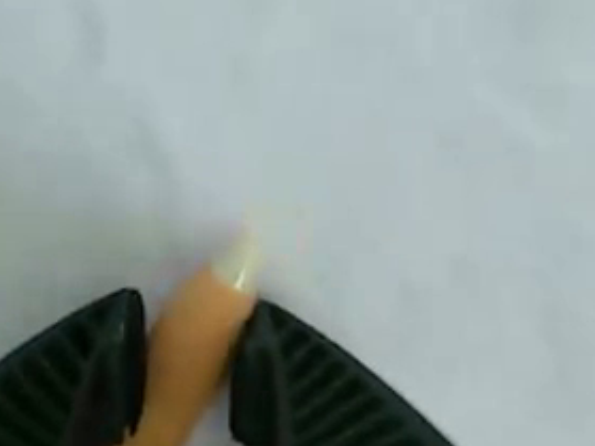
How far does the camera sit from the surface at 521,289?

about 131 millimetres

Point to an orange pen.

178,365

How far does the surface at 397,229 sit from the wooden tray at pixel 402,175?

No wooden tray in view, so I can't say.

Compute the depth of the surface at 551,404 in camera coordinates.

about 135 millimetres

